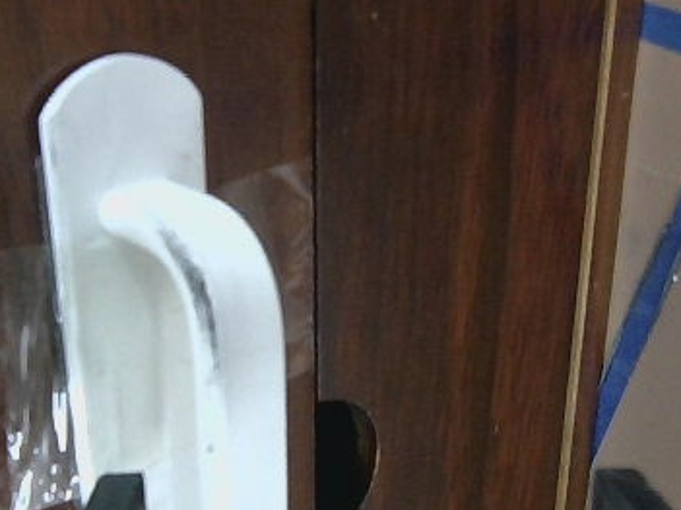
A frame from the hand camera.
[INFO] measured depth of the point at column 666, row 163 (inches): 9.7
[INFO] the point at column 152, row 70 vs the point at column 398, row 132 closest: point at column 152, row 70
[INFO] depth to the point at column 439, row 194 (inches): 8.2
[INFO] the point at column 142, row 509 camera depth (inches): 5.8
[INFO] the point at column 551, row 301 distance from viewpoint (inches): 9.9
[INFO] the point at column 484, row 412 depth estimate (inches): 9.5
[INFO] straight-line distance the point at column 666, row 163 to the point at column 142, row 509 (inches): 6.7
